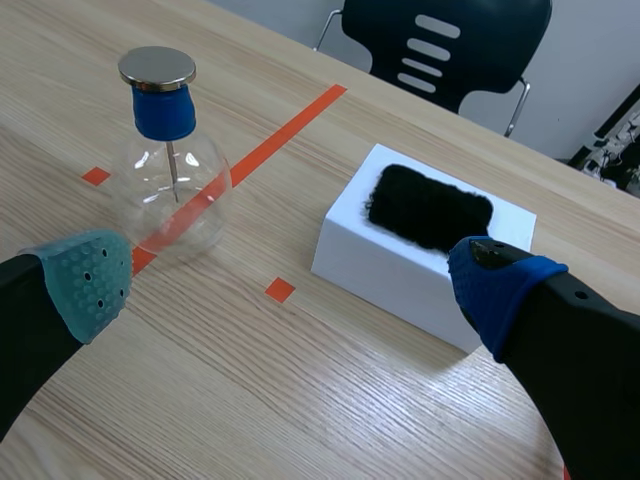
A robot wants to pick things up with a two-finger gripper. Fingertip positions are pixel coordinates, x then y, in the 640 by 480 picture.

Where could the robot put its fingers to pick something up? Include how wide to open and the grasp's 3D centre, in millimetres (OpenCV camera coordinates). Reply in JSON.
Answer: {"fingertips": [[111, 122], [216, 114]], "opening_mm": 67, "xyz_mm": [-107, -80, 260]}

